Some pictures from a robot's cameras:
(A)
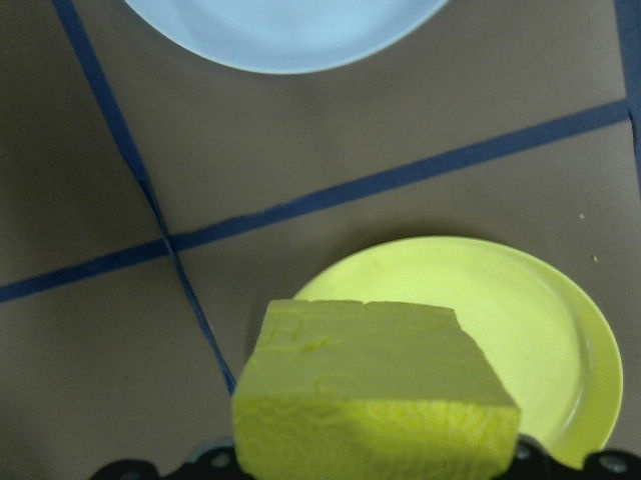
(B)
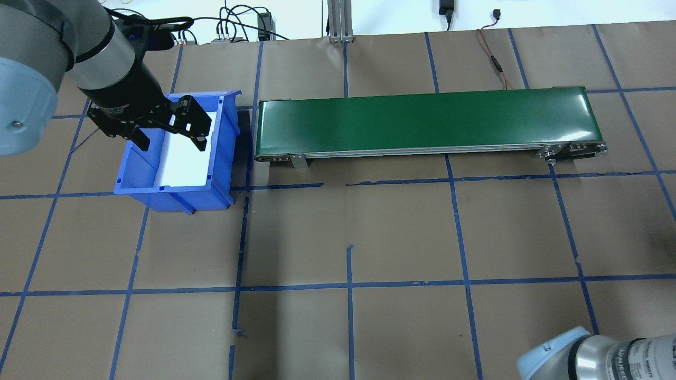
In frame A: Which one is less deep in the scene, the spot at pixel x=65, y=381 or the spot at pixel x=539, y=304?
The spot at pixel x=539, y=304

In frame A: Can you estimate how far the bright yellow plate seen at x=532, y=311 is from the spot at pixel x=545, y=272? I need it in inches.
1.1 inches

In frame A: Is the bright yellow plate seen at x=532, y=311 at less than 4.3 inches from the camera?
No

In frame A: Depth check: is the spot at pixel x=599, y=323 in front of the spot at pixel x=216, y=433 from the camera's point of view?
Yes

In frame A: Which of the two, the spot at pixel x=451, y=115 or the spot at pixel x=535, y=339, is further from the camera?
The spot at pixel x=535, y=339

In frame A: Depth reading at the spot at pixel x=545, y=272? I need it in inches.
9.4 inches

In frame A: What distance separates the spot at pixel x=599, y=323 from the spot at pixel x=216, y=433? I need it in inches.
9.4 inches

